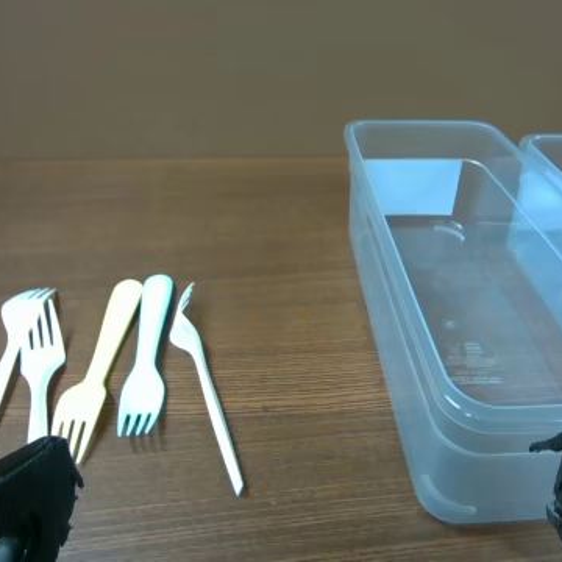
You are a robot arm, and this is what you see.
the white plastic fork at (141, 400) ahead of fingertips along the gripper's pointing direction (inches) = 7
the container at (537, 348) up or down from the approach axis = down
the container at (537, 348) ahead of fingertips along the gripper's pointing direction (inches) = 9
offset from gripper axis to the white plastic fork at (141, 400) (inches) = 4 to the left, 5 down
